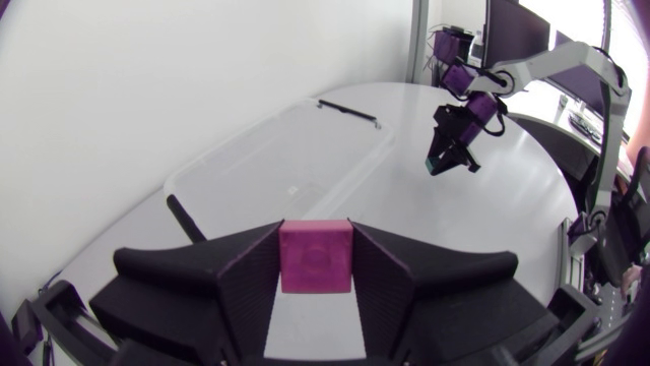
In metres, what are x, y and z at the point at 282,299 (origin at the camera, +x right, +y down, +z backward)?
(-0.049, 0.201, -0.303)

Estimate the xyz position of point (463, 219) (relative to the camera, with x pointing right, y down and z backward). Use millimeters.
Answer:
(296, 106, -383)

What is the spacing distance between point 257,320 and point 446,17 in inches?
94.78

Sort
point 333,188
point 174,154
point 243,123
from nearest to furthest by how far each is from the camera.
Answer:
point 333,188 < point 174,154 < point 243,123

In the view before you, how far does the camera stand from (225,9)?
0.434m

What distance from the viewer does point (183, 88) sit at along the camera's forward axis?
17.91 inches

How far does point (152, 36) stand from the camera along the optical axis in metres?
0.337

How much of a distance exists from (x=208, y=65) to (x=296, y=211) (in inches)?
15.74

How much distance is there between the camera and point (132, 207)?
1.459 ft

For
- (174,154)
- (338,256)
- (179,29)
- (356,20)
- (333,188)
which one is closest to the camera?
(338,256)

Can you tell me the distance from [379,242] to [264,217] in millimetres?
375

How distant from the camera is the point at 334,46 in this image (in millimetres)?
782

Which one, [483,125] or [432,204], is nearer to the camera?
[483,125]

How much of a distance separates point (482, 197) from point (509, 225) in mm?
93

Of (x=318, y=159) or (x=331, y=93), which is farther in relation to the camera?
(x=331, y=93)

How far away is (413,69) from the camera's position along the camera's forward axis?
2.877ft

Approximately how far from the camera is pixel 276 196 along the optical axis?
0.458 m

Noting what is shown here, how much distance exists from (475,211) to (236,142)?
47.5 centimetres

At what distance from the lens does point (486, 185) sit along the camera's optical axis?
0.440 meters

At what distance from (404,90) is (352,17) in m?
0.365

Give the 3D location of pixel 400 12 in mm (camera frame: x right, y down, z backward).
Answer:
(484, -870, -1036)

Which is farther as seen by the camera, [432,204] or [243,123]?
[243,123]

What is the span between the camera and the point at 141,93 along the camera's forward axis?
376 millimetres
